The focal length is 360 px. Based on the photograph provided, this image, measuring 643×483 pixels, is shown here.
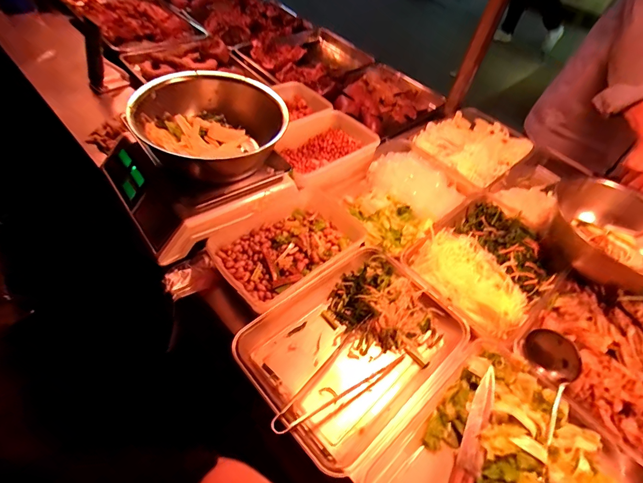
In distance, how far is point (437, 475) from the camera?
1.768 ft

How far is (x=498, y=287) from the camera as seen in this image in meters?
0.707

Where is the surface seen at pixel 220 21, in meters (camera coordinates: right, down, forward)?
(-0.355, -0.775, 1.281)

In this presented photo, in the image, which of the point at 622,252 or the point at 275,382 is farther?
the point at 622,252

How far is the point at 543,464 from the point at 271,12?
4.947 feet

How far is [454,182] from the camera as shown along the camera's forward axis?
3.005ft

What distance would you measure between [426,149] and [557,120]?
522 millimetres

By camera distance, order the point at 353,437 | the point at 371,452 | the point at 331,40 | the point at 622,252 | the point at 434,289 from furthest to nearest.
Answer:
the point at 331,40 → the point at 622,252 → the point at 434,289 → the point at 353,437 → the point at 371,452

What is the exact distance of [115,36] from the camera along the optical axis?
1174 millimetres

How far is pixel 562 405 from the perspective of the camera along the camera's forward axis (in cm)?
56.4

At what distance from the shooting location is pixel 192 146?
0.710 metres

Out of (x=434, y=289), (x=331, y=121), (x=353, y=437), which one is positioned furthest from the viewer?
(x=331, y=121)

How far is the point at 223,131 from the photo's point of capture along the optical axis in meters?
0.770

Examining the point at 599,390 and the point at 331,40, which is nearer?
the point at 599,390

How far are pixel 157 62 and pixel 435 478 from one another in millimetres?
1195

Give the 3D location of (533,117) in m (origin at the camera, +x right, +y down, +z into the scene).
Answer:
(0.720, -0.421, 1.217)

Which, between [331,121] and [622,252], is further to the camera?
[331,121]

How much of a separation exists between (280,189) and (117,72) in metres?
0.650

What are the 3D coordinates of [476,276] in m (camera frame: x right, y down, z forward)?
(0.312, 0.070, 0.721)

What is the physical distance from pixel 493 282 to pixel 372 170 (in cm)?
39.3

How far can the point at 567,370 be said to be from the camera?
0.584m

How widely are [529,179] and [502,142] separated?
137 mm

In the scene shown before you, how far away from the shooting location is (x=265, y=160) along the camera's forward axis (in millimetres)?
734
